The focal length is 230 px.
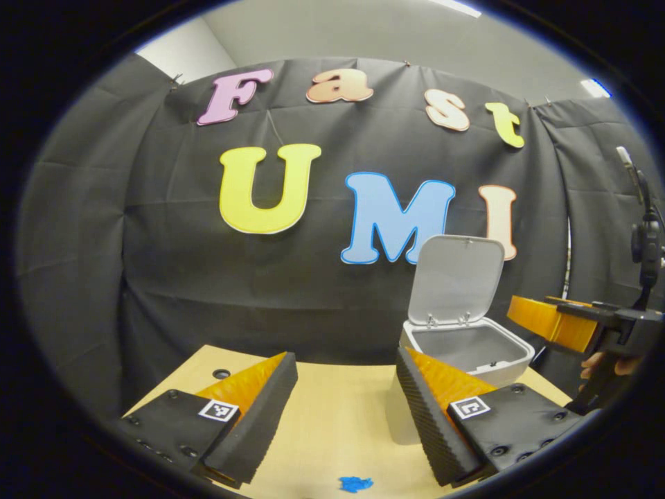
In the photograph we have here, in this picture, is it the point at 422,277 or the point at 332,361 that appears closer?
the point at 422,277

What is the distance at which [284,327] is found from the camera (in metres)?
0.72

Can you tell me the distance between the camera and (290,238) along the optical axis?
0.71 meters

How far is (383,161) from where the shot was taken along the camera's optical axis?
0.69 metres

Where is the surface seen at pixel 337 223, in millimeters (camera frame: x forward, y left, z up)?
(700, -16, 94)

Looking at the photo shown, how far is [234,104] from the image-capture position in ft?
2.25

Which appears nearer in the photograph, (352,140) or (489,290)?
(489,290)

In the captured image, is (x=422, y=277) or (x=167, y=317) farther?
(x=167, y=317)

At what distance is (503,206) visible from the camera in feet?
2.22

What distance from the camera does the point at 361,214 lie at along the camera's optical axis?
2.286 ft

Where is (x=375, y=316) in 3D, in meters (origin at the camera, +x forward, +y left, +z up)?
(0.708, -0.143, -0.257)

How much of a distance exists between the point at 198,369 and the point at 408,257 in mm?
807

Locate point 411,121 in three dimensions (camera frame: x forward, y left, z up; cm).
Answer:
(68.0, -29.4, 56.1)

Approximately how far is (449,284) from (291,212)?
0.52 m

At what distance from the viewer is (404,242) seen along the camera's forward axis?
27.38 inches

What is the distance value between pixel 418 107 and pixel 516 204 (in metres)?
0.61

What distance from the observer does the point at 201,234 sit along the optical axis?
70.2cm

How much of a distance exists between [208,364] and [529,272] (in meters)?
1.32

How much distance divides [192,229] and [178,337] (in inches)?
21.32

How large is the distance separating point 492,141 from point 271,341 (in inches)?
51.16

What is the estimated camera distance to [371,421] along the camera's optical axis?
37.2cm
